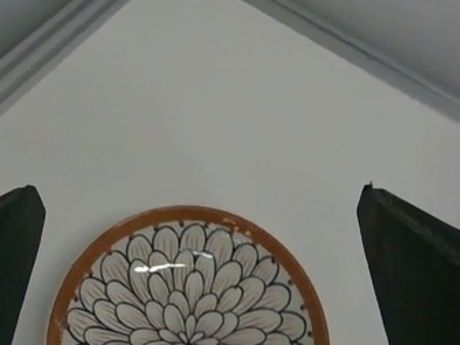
Prompt: Determine the left-right offset of the plate @ (190, 341) from the fingertips. (in centimetres)
Response: 1.6 cm left

Prompt: Along the approach direction, how far is the plate @ (190, 341) past the fingertips (centimetres)?
Response: about 5.9 cm

